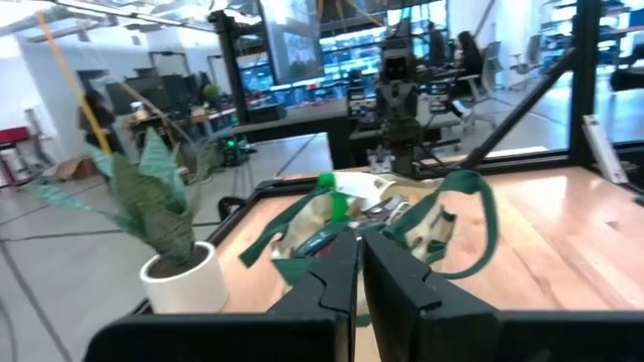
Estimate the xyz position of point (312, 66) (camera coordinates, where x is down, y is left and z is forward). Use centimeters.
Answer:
(-48.8, 5.1, 134.9)

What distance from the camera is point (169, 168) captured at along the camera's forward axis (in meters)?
0.419

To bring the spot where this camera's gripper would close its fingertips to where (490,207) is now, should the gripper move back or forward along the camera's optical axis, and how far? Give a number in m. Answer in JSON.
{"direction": "forward", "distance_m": 0.181}

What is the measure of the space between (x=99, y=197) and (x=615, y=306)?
524.5 centimetres

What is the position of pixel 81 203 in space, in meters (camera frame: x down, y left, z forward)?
(0.021, 0.264, 0.349)

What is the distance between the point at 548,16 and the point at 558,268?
518.1cm

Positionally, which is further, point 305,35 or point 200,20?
point 200,20

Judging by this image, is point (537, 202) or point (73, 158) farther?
point (73, 158)

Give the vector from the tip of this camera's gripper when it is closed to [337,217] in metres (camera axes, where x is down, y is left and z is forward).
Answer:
(0.015, -0.003, 0.223)

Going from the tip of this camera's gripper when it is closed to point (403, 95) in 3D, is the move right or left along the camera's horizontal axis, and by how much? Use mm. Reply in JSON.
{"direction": "right", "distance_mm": 122}

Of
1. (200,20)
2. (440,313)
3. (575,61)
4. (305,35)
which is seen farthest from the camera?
(200,20)

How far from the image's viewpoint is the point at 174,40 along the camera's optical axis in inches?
193.79

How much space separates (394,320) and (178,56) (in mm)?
5677

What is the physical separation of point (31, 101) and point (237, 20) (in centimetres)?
584.4

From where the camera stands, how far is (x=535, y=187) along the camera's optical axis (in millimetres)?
613

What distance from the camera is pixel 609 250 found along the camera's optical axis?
0.403 m

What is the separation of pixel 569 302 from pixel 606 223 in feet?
0.665

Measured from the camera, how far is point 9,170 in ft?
16.696

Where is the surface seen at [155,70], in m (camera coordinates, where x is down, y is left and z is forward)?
(-1.660, 2.468, 4.719)

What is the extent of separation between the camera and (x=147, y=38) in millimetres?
4747

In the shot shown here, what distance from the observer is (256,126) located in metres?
1.159

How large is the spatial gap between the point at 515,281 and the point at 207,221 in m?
3.230

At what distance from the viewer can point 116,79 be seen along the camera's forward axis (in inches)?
176.00

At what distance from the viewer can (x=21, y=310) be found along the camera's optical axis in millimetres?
2175

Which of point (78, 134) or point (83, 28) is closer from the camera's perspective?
point (83, 28)

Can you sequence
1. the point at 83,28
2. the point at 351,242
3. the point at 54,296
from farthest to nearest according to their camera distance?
1. the point at 83,28
2. the point at 54,296
3. the point at 351,242

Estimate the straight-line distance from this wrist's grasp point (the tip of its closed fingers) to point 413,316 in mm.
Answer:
49
